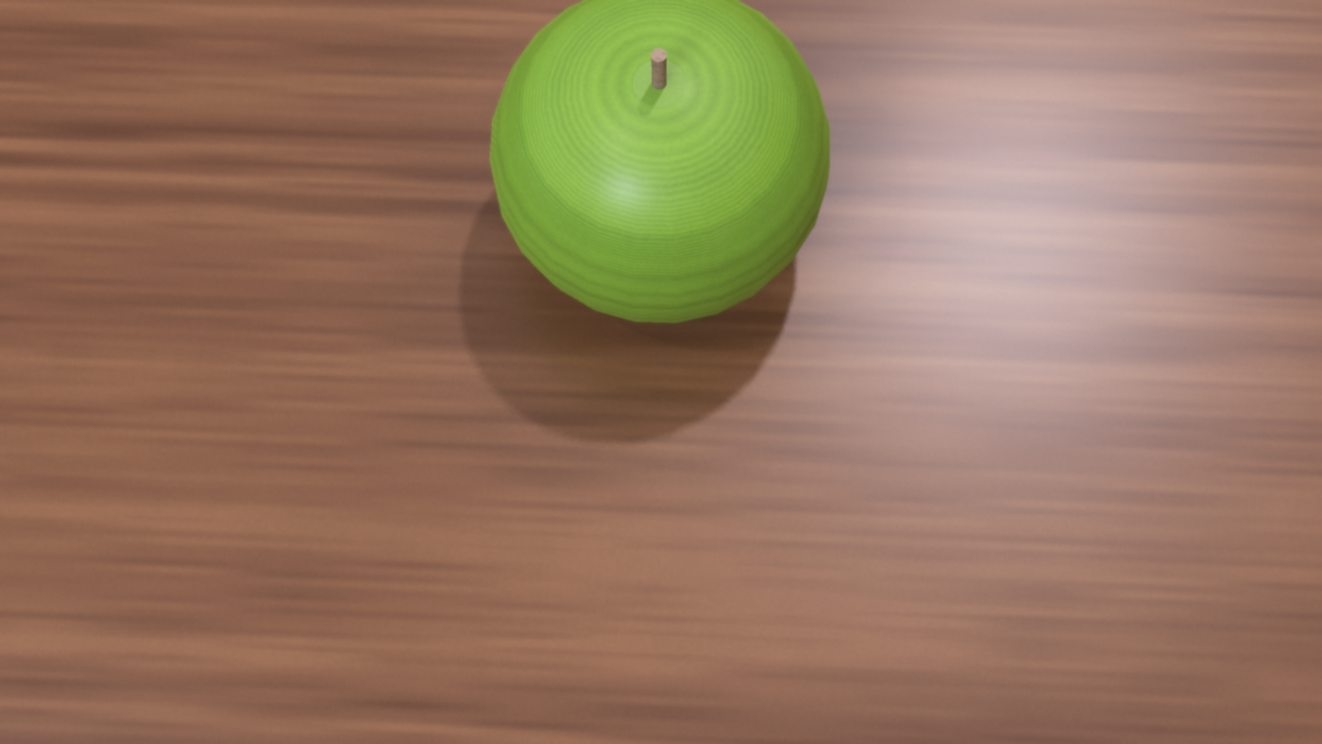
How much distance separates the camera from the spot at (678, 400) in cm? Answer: 41.8
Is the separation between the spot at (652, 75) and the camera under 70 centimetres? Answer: yes
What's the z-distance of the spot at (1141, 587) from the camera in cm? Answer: 40.6
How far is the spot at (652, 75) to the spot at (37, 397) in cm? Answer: 13.4
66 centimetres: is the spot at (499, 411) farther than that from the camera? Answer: no
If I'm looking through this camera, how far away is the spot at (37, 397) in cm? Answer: 42.0
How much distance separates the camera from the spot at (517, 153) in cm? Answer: 38.7
